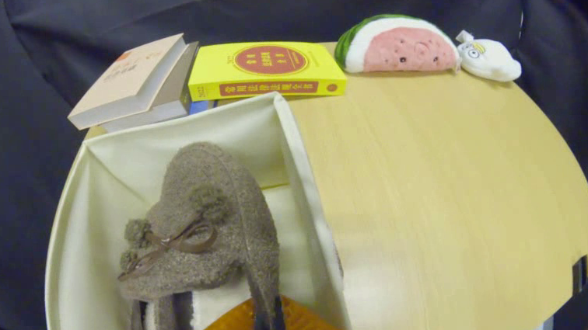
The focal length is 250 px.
<question>Kindly provide the distance between point (411,218) and point (282,196). [cm] Just the number.</question>
<answer>16</answer>
<question>Give the pixel coordinates of the watermelon-slice plush.</question>
<answer>(398,46)</answer>
<question>Tell me if point (395,71) is beyond 37 cm from the camera.</question>
<answer>yes</answer>
<question>Point to the open cream storage box, then give the depth in cm.</question>
<answer>(82,276), 12 cm</answer>
<question>camera distance: point (192,133) less than the beige book?</question>
<answer>yes</answer>
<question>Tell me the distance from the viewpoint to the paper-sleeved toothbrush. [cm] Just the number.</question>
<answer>no paper-sleeved toothbrush visible</answer>
<question>What's the camera depth reading for the pale wooden worktop near (456,213)? [cm] Just the number.</question>
<answer>27</answer>
